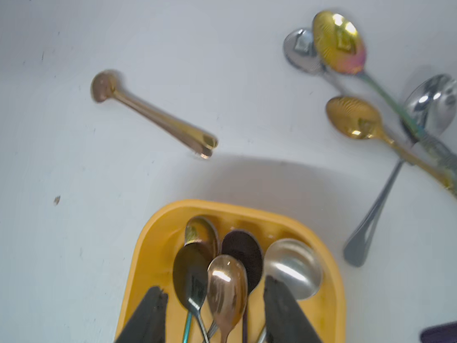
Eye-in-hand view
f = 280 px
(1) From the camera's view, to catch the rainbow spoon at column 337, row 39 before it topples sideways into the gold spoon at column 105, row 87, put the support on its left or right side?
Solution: left
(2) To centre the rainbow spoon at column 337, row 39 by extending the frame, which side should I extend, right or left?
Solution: right
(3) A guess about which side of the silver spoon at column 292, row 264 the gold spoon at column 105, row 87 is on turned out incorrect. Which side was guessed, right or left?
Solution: right
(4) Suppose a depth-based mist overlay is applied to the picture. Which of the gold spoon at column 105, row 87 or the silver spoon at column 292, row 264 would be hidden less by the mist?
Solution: the silver spoon
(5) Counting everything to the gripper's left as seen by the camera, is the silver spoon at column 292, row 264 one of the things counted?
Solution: no
